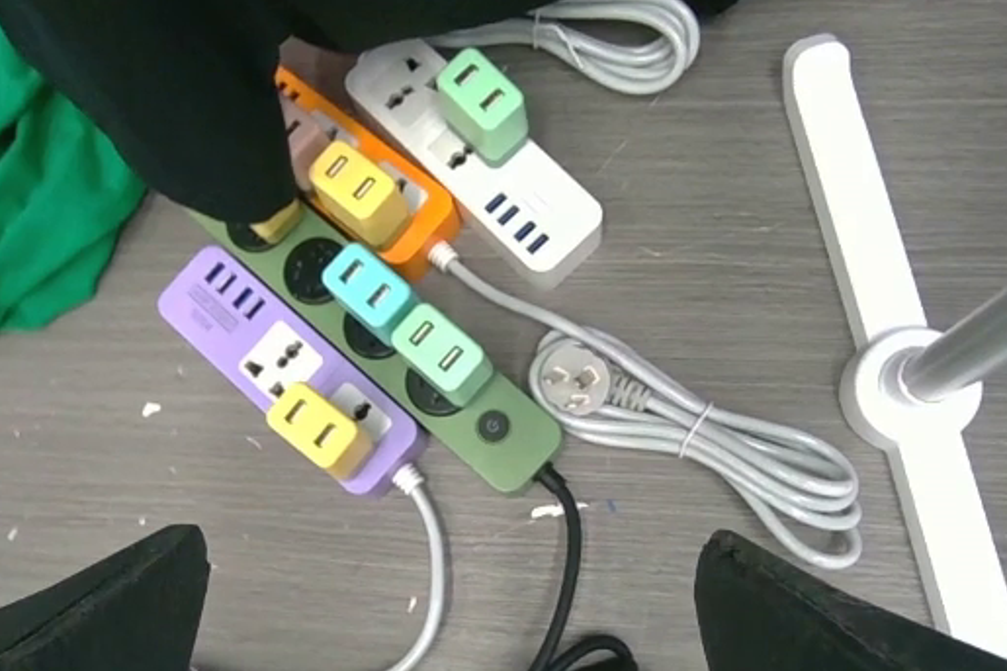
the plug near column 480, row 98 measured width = 34 mm
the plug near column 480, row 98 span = 50 mm
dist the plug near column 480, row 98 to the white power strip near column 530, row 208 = 61 mm
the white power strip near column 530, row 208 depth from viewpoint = 428 mm
